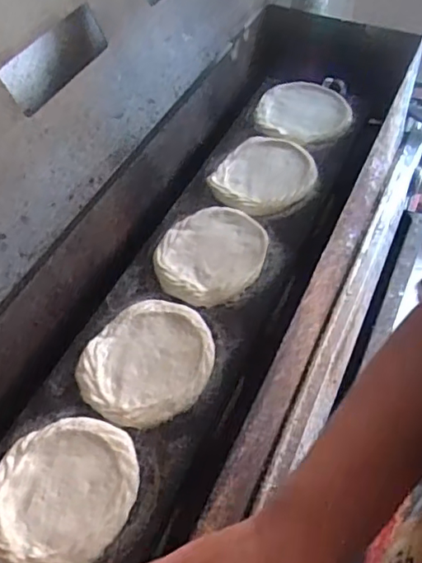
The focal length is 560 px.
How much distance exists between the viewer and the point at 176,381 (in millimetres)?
596

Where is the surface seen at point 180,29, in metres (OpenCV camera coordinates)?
(-0.042, -0.351, 0.760)

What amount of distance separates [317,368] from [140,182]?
1.110 ft

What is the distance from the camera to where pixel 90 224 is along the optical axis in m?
0.690

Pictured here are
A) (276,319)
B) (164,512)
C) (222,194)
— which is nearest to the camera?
(164,512)

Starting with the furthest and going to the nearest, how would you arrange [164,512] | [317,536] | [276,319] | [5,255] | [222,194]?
[222,194] > [276,319] > [5,255] > [164,512] > [317,536]

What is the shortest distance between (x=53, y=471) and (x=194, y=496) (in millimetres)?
137

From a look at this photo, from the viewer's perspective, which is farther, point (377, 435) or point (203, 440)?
point (203, 440)

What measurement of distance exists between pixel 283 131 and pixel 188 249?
0.262 metres

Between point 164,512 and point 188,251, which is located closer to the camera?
point 164,512

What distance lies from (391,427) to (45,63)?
555 millimetres

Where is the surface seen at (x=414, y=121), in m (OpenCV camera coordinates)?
(0.385, -0.302, 1.022)

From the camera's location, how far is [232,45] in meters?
0.852

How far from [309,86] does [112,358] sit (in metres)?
0.546

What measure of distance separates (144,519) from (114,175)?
1.278 ft

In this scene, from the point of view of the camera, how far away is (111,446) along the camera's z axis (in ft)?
1.833

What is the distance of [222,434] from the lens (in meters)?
0.567

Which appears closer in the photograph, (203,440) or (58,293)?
(203,440)

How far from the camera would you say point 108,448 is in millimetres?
558

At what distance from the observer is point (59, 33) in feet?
2.099

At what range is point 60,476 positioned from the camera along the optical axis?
551 mm

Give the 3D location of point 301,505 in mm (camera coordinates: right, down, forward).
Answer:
(51, 126, 325)

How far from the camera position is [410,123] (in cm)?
103.0
